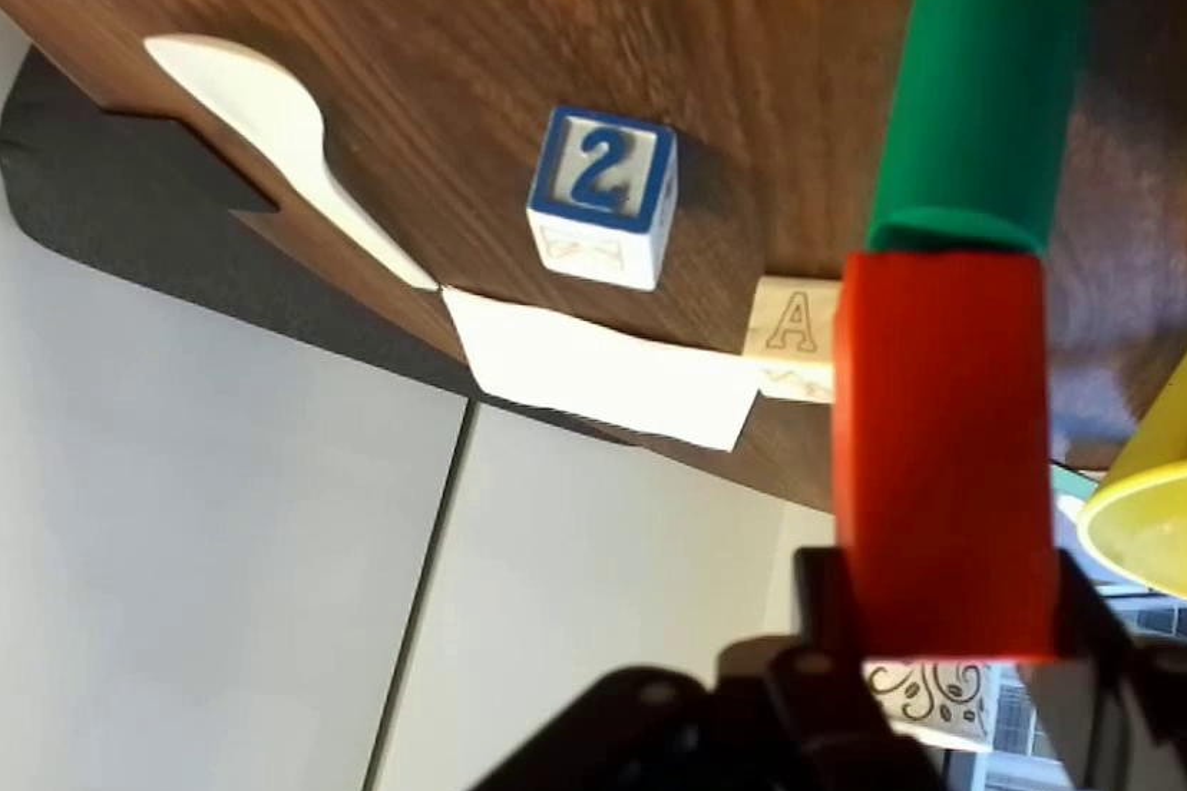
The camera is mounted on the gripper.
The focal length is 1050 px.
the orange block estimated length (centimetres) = 6
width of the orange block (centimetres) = 3
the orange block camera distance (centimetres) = 15
